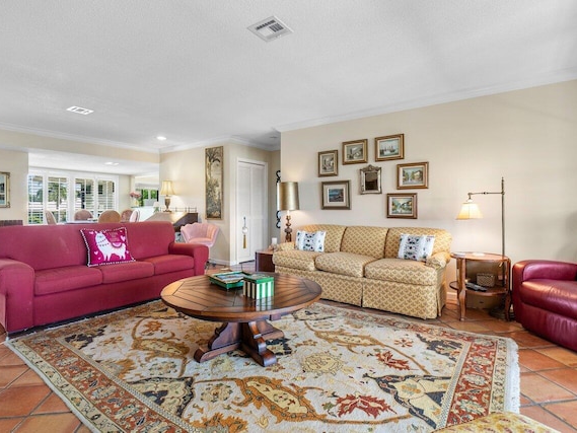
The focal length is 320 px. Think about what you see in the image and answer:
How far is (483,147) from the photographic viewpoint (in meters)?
3.77

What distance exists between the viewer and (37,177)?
8.32 meters

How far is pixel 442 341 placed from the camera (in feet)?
8.82

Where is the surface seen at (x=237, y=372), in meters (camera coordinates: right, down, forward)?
(-0.34, 1.04, 2.12)

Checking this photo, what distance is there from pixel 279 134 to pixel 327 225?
2.20 m

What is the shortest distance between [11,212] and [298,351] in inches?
254

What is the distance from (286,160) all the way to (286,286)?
10.6 ft

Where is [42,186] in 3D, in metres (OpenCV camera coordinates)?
(-6.61, -0.82, 8.41)

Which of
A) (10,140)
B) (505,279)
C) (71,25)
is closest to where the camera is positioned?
(71,25)

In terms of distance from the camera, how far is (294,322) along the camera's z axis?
9.98 ft

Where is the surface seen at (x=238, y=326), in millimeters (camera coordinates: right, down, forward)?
(-393, 862, 2509)

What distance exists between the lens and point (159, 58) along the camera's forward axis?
2.91 metres

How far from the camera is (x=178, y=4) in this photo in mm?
2154

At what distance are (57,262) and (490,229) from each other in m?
4.78

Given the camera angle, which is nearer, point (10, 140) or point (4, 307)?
point (4, 307)

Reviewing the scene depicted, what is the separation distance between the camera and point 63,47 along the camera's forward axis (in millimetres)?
2678

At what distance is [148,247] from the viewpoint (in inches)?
161

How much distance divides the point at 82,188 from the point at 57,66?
24.1 feet

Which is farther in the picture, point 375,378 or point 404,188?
point 404,188

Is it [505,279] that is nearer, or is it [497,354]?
[497,354]

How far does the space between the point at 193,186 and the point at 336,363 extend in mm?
5424

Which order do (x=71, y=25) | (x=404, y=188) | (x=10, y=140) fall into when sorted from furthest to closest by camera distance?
(x=10, y=140), (x=404, y=188), (x=71, y=25)

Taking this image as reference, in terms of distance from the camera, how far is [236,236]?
638 centimetres
